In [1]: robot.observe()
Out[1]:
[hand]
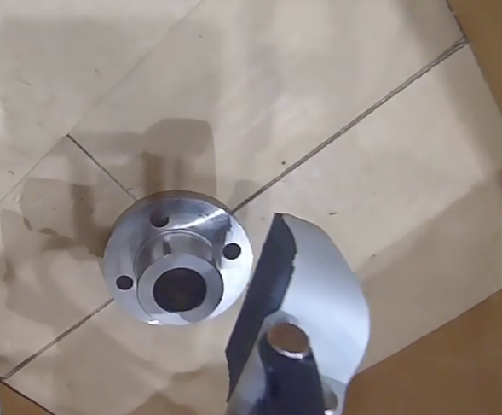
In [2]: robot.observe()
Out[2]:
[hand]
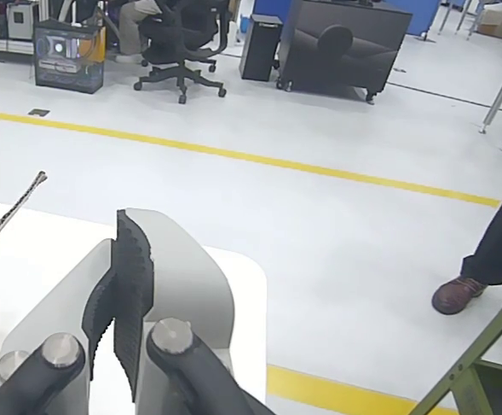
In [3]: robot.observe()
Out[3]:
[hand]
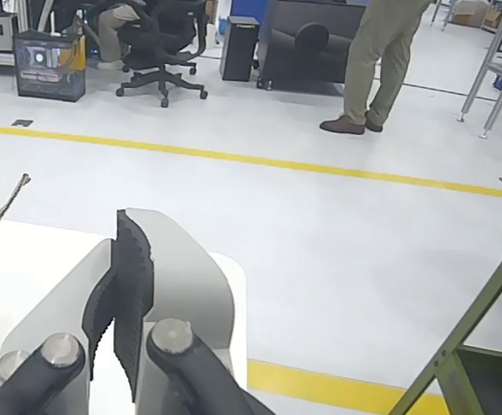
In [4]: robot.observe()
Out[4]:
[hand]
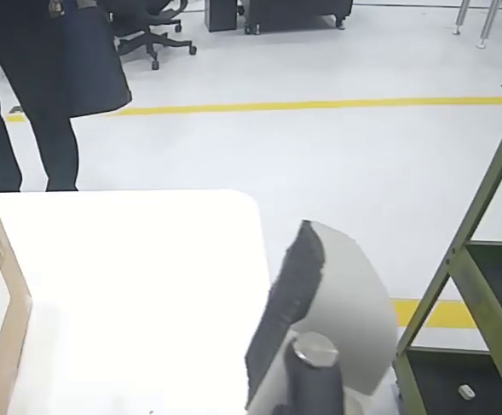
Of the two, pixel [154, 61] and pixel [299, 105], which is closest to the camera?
pixel [299, 105]
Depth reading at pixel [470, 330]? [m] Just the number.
1.254
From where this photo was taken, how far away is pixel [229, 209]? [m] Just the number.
0.636
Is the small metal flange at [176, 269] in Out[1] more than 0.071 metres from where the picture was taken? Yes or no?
yes
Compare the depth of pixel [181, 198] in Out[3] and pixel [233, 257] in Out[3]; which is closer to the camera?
pixel [233, 257] in Out[3]
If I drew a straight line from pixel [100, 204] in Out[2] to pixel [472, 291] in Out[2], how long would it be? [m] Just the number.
1.398
